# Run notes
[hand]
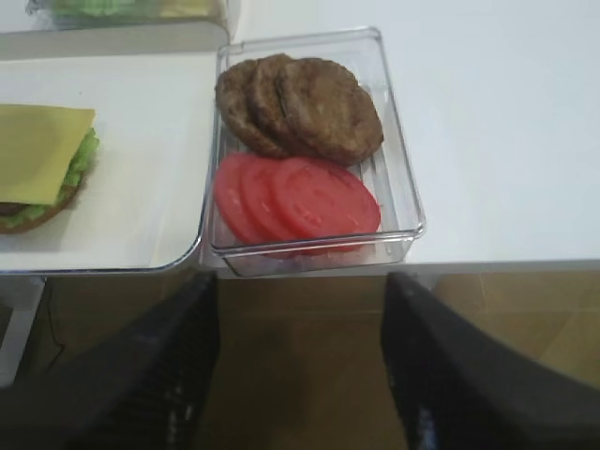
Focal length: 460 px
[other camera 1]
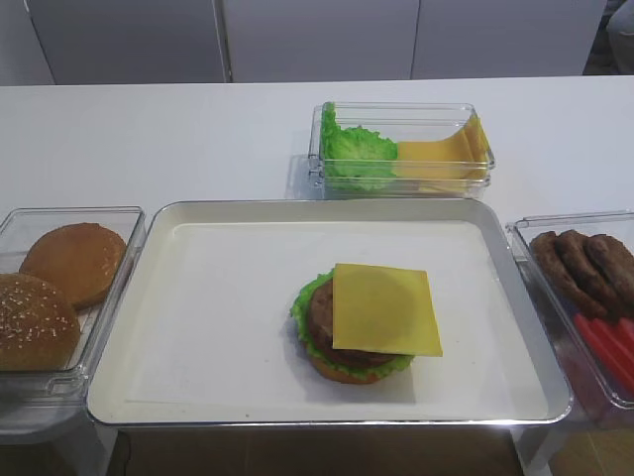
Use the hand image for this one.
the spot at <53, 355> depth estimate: 1.14 m.
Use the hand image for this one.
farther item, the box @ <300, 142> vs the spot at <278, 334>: The spot at <278, 334>.
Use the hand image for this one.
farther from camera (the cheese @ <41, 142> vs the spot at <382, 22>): The spot at <382, 22>.
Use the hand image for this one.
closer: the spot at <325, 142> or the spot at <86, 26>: The spot at <325, 142>.
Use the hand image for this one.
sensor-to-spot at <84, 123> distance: 0.35 m.
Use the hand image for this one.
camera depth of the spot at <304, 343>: 1.14 m.
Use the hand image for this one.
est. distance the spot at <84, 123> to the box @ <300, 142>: 0.17 m.
